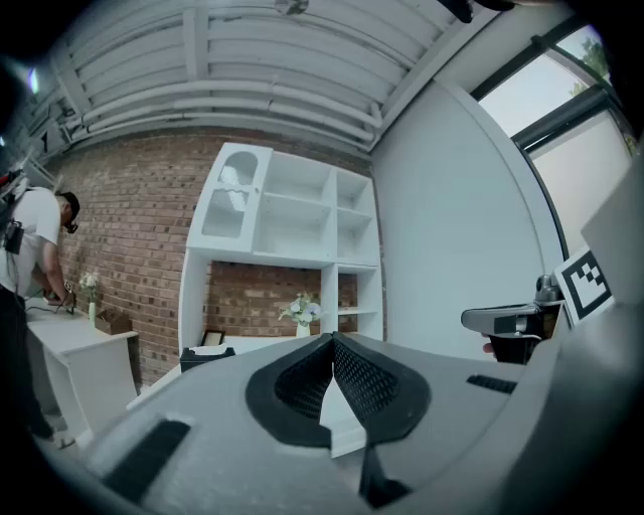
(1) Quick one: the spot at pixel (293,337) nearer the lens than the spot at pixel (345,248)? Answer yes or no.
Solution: Yes
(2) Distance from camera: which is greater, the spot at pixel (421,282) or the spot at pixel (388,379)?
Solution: The spot at pixel (421,282)
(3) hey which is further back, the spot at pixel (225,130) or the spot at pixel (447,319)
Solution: The spot at pixel (225,130)
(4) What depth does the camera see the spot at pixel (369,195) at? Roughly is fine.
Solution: About 98 centimetres
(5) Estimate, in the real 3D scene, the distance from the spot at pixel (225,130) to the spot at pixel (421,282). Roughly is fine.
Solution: About 208 centimetres
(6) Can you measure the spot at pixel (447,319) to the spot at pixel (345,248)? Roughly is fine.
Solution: About 80 centimetres
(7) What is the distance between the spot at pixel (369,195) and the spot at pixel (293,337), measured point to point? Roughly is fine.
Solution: About 106 centimetres
